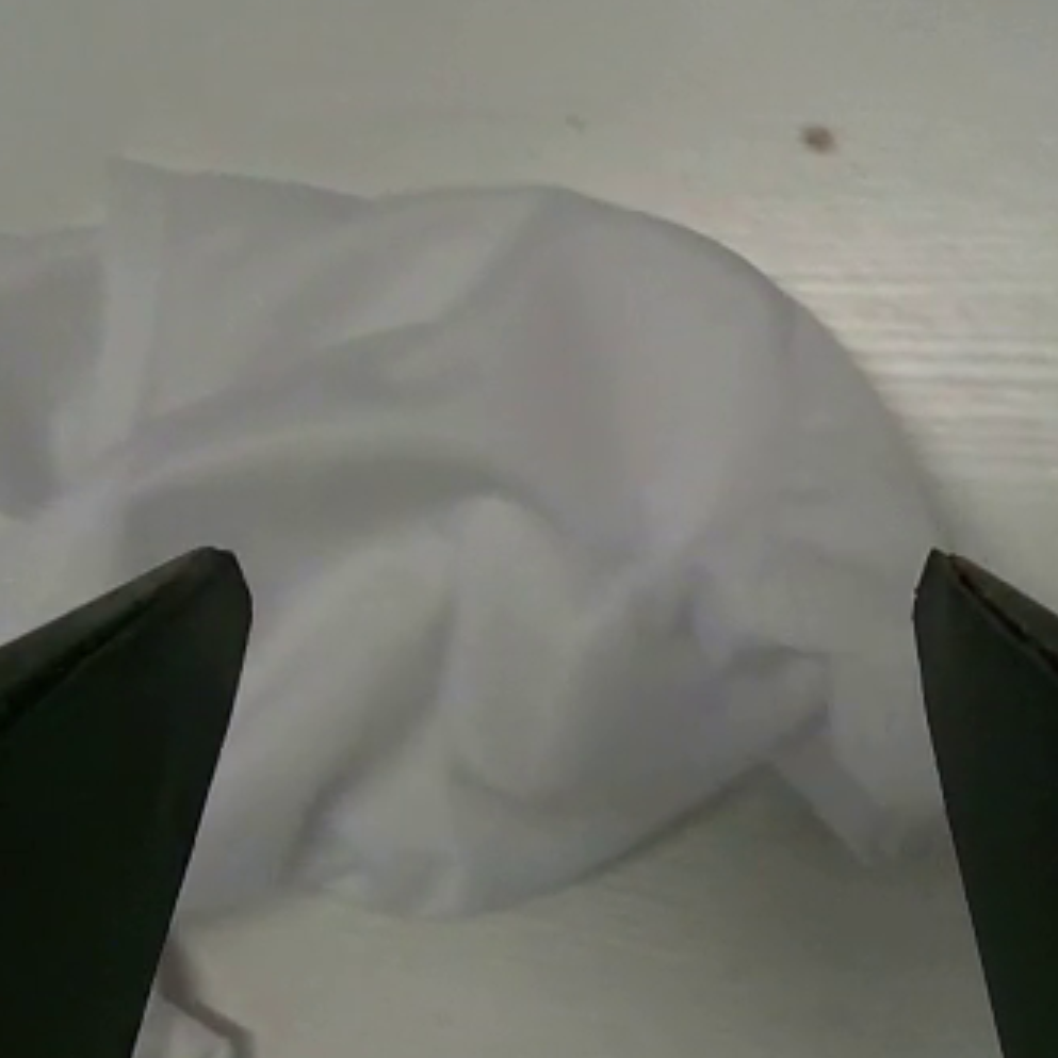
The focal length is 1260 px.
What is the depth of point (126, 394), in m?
0.316
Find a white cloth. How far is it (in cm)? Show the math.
Location: (576, 522)
Edges: (270, 891), (280, 188)
Size in the image = sqrt((280 - 270)^2 + (891 - 188)^2) = 703 px
Actual size: about 17.1 cm
Distance from the camera = focal length * actual size / size in the image = 1260 * 17.1 / 703 = 30.6 cm
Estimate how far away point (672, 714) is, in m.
0.275
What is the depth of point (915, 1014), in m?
0.259
